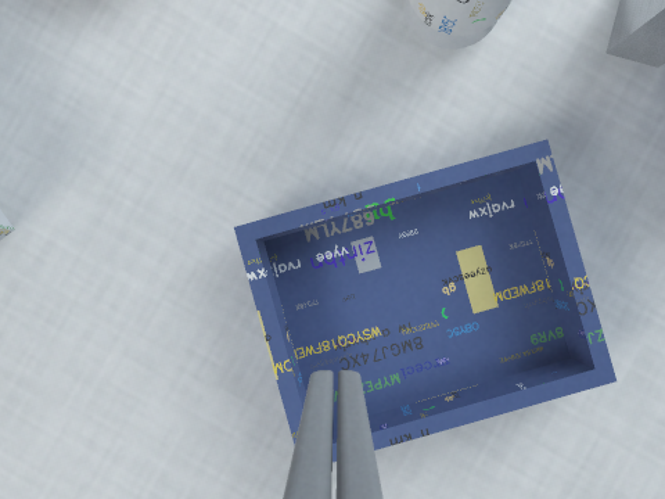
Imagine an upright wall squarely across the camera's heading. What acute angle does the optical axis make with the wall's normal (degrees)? Approximately 89 degrees
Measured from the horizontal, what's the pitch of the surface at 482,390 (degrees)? Approximately 89 degrees
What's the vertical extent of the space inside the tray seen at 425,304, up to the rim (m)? Approximately 0.023 meters
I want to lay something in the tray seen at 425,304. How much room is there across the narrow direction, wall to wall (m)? Approximately 0.087 meters
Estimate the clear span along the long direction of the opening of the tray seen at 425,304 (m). Approximately 0.118 meters
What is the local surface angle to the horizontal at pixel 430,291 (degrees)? Approximately 0 degrees
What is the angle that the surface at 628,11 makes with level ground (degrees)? Approximately 90 degrees
